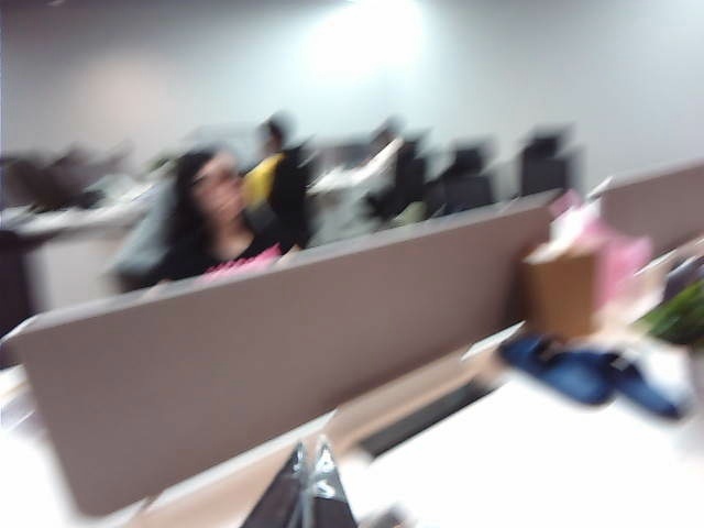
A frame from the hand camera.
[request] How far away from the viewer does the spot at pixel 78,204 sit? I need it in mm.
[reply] 2906 mm
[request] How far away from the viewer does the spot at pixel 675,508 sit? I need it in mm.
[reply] 692 mm
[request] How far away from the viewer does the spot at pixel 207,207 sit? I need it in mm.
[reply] 1455 mm
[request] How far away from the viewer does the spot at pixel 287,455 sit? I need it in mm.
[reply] 838 mm
